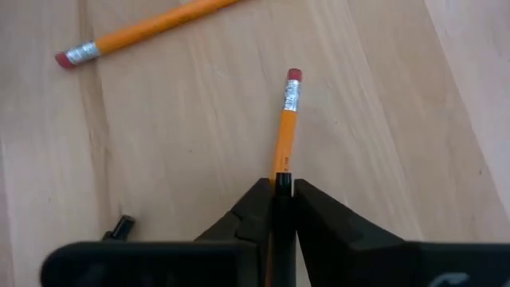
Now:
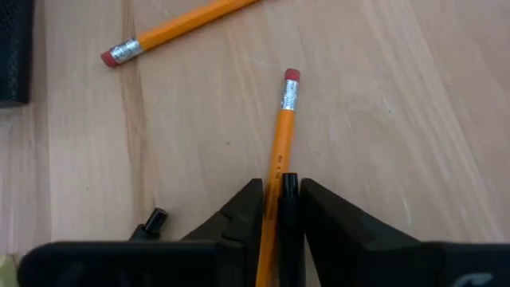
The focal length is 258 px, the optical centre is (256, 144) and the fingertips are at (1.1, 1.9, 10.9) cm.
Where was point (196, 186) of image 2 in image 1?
[162, 193]
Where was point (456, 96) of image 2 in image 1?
[389, 108]
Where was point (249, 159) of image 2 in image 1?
[211, 166]
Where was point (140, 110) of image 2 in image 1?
[102, 114]
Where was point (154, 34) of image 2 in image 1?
[113, 38]
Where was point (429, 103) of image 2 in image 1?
[368, 115]
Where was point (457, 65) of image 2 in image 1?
[389, 81]
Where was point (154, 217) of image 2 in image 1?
[121, 224]
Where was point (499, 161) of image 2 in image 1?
[419, 165]
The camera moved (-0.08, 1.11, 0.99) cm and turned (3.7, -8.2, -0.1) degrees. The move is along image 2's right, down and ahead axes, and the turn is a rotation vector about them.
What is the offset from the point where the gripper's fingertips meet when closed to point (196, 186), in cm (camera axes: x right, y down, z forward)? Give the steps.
Match in image 1: (162, 193)
Lens distortion: small
Corrected for the turn = (162, 193) rotated by (-3.7, 8.2, 0.1) degrees = (201, 208)
Parallax in y = 208 - 186 = 22 px
Pixels from centre = 208 - 144 = 64 px
Depth = (focal length × move down - pixels from centre × move ahead) / parallax = (258 × 1.11 - 64 × 0.99) / 22 = (286.38 - 63.36) / 22 = 223.02 / 22 = 10.1 cm
Right of the camera = (x - centre x) × depth / focal length = (196 - 256) × 10.1 / 258 = -2.3 cm
Down from the camera = (y - centre y) × depth / focal length = (186 - 144) × 10.1 / 258 = 1.6 cm
From the fingertips = (right, down, depth) - fingertips = (-2.3, 1.6, 10.1) - (1.1, 1.9, 10.9) = (-3.4, -0.3, -0.8) cm
Between the fingers? maybe
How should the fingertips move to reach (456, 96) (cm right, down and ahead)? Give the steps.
Match in image 1: (389, 108)
Lens distortion: small
Corrected for the turn = (389, 108) rotated by (-3.7, 8.2, 0.1) degrees = (439, 123)
Parallax in y = 123 - 96 = 27 px
Pixels from centre = 123 - 144 = -21 px
Depth = (focal length × move down - pixels from centre × move ahead) / parallax = (258 × 1.11 - (-21) × 0.99) / 27 = (286.38 - (-20.79)) / 27 = 307.17 / 27 = 11.4 cm
Right of the camera ≈ 9.0 cm
Down from the camera ≈ -2.2 cm
From the fingertips = (right, down, depth) - fingertips = (9.0, -2.2, 11.4) - (1.1, 1.9, 10.9) = (7.9, -4.1, 0.5) cm
Between the fingers? no
